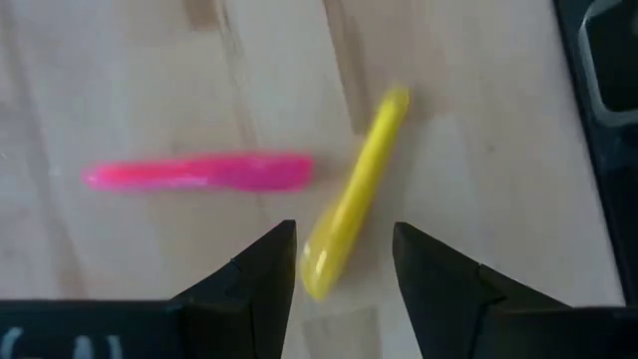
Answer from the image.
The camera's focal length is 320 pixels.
Question: What's the camera depth reading for the pink marker @ 199,172?
Answer: 125 mm

Question: how far the yellow marker @ 355,194 from the pink marker @ 199,172
Answer: 61 mm

Question: Is it the case that pixel 11,178 is closer to the camera than pixel 225,291? Yes or no?
Answer: no

